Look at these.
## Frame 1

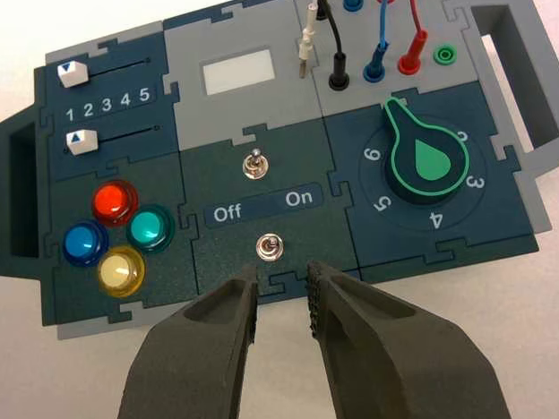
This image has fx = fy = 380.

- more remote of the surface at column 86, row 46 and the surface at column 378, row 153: the surface at column 86, row 46
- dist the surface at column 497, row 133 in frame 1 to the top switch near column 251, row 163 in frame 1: 157 mm
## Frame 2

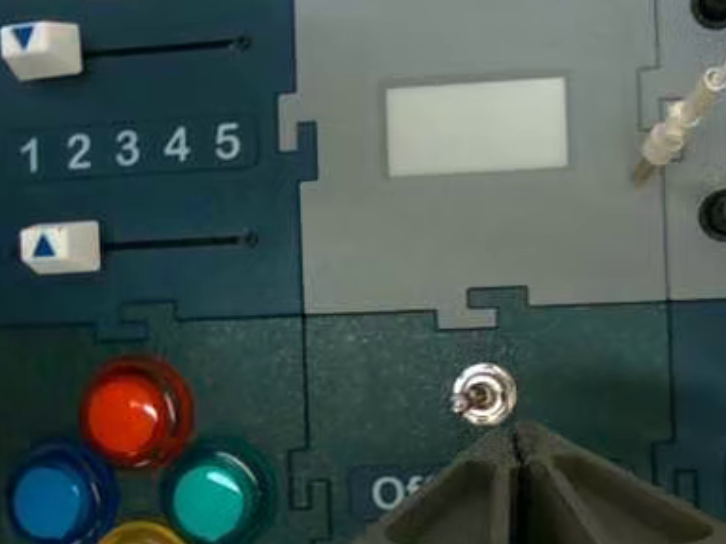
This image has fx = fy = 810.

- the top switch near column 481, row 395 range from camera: 222 mm
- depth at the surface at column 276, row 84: 241 mm
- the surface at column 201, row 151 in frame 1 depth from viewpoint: 267 mm
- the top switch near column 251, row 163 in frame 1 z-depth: 259 mm
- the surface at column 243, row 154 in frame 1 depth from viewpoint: 262 mm
